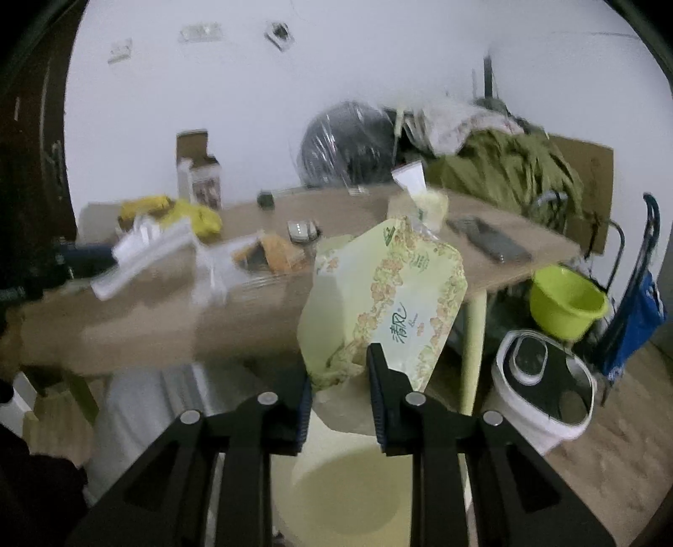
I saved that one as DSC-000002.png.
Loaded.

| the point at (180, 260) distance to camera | 34.5 cm. |
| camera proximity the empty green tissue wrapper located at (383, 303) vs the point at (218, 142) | The empty green tissue wrapper located at (383, 303). |
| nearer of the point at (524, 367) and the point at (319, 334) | The point at (319, 334). |
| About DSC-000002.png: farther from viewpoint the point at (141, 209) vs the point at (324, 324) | The point at (141, 209). |
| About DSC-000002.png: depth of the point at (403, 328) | 13.3 cm. |
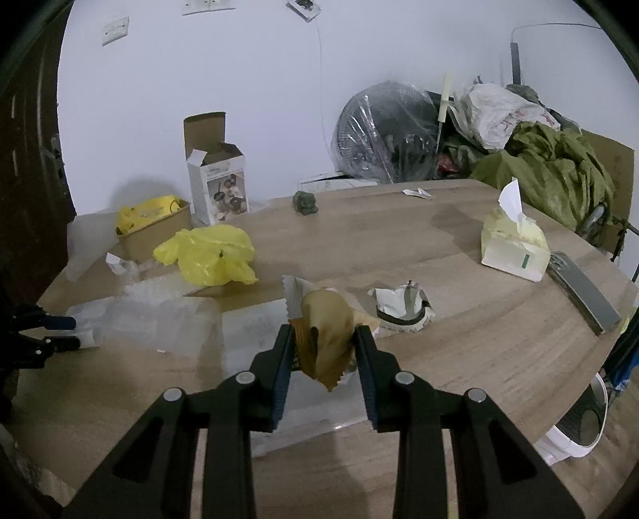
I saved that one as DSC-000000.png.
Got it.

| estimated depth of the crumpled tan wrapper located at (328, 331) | 10.6 cm. |
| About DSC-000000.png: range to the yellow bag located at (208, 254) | 21.3 cm. |
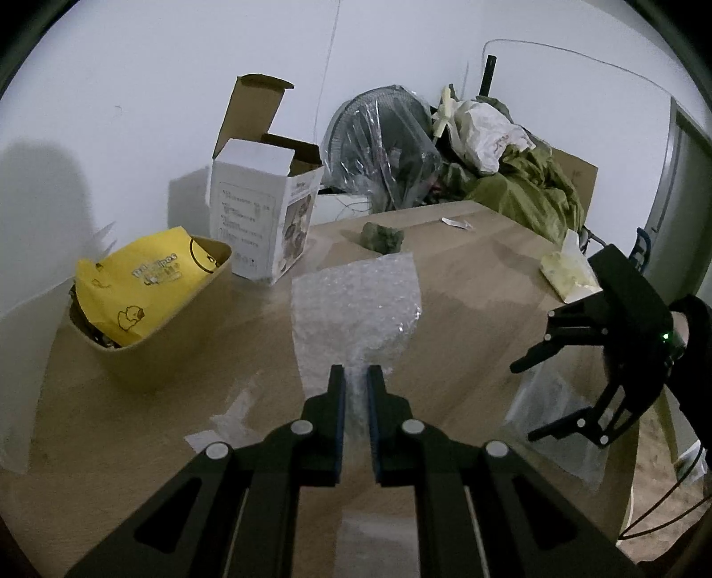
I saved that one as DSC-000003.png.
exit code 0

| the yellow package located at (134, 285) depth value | 15.5 cm. |
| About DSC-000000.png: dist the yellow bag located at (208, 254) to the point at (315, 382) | 14.9 cm. |
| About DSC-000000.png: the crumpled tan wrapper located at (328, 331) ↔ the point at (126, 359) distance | 23.4 cm. |
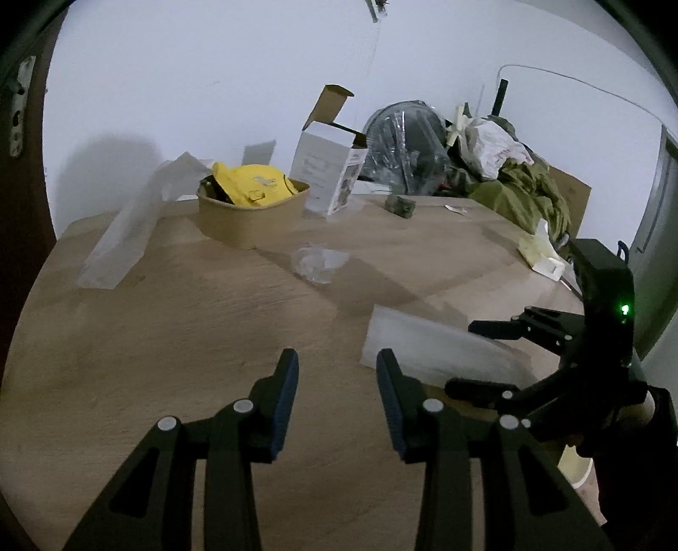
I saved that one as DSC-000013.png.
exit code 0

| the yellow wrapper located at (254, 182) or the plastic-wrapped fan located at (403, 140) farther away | The plastic-wrapped fan. |
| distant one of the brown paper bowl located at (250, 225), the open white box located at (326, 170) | The open white box. |
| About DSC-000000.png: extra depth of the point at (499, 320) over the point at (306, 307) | 7.5 cm. |
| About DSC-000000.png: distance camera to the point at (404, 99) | 64.5 cm. |
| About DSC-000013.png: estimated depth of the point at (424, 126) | 75.9 cm. |
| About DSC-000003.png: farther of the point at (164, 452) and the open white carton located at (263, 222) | The open white carton located at (263, 222). |
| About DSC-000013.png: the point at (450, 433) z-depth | 6.2 cm. |
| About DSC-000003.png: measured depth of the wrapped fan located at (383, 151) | 66.3 cm. |
